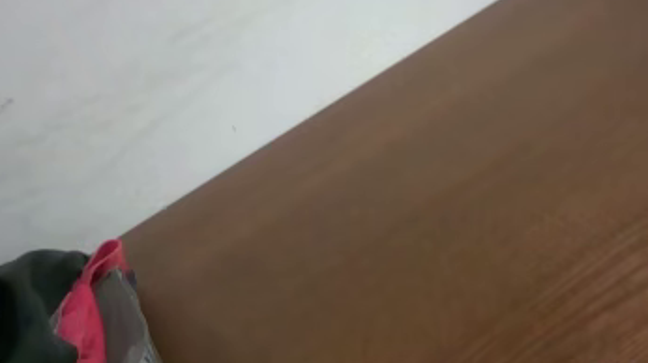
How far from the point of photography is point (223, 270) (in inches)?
19.05

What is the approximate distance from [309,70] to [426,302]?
35.3 centimetres

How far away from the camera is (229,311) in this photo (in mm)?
436

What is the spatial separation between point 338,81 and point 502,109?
0.211 m

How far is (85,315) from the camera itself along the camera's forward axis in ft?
1.332

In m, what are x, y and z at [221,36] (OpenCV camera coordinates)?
(-0.102, -0.144, 0.602)

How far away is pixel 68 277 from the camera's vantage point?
457 millimetres

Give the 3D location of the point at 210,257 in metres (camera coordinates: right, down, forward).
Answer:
(-0.097, 0.064, 0.511)

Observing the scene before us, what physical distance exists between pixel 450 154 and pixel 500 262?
0.140 meters

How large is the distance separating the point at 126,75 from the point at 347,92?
0.777 feet

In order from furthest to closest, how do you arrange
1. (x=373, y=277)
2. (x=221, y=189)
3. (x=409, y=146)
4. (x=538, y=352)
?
(x=221, y=189), (x=409, y=146), (x=373, y=277), (x=538, y=352)

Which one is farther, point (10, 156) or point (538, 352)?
point (10, 156)

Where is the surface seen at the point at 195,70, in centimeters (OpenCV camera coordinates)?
(-12.9, -11.1, 60.2)

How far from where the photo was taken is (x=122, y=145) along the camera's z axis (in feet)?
1.950

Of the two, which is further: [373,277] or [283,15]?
[283,15]

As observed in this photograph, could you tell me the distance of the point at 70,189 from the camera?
1.928 ft

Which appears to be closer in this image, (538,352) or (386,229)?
(538,352)

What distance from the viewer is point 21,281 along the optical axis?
1.346 feet

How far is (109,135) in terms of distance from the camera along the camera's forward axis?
1.925ft

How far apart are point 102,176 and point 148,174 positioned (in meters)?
0.046

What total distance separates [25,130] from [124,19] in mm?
139

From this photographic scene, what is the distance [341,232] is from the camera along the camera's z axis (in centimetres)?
45.8

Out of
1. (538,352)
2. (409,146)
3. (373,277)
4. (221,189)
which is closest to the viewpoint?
(538,352)
